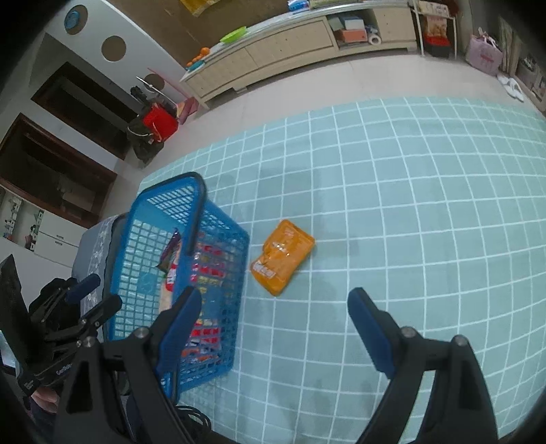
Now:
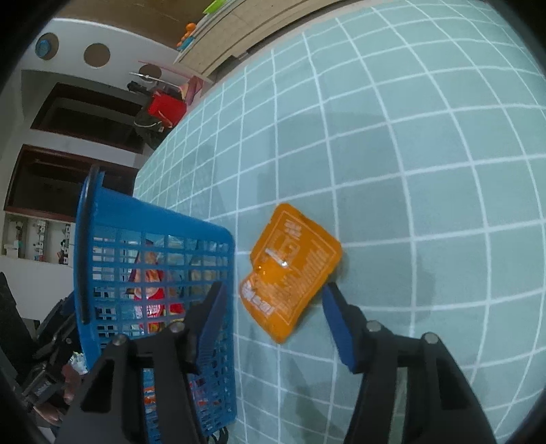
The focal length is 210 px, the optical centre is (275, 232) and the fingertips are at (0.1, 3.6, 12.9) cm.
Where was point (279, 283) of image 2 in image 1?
[279, 259]
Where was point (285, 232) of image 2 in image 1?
[284, 234]
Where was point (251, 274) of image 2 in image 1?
[261, 255]
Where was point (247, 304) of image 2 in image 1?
[256, 274]
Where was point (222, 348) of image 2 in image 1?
[229, 310]
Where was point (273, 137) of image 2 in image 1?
[280, 182]
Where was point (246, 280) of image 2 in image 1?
[257, 260]
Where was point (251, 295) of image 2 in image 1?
[260, 267]
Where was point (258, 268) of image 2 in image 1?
[268, 251]
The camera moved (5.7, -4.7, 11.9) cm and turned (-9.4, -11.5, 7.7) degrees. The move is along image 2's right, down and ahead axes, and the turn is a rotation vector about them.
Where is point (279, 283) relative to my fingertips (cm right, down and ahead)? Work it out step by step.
Same point in image 1: (279, 259)
Lens distortion: small
Without the rotation = (279, 259) rotated by (9.4, 11.5, -7.7) degrees = (323, 221)
Disparity in y = 221 − 283 = -62 px
Pixels from centre = 221 − 232 = -11 px
Depth = (focal length × move down − pixels from centre × move ahead) / disparity = (210 × (-4.7) − (-11) × 11.9) / (-62) = (-987 − (-130.9)) / (-62) = -856.1 / (-62) = 13.8 cm
Right of the camera ≈ 0.3 cm
Down from the camera ≈ 3.5 cm
Offset = (right, down, depth) − fingertips = (0.3, 3.5, 13.8) − (0.1, 3.6, 12.9) = (0.2, -0.1, 0.9) cm
Between the fingers? maybe
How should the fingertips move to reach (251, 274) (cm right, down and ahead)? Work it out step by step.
Same point in image 1: (261, 255)
Lens distortion: small
Without the rotation = (261, 255) rotated by (9.4, 11.5, -7.7) degrees = (304, 219)
Disparity in y = 219 − 274 = -55 px
Pixels from centre = 219 − 232 = -13 px
Depth = (focal length × move down − pixels from centre × move ahead) / disparity = (210 × (-4.7) − (-13) × 11.9) / (-55) = (-987 − (-154.7)) / (-55) = -832.3 / (-55) = 15.1 cm
Right of the camera = (x − centre x) × depth / focal length = (251 − 275) × 15.1 / 210 = -1.7 cm
Down from the camera = (y − centre y) × depth / focal length = (274 − 232) × 15.1 / 210 = 3.0 cm
Offset = (right, down, depth) − fingertips = (-1.7, 3.0, 15.1) − (0.1, 3.6, 12.9) = (-1.8, -0.6, 2.2) cm
Between the fingers? no
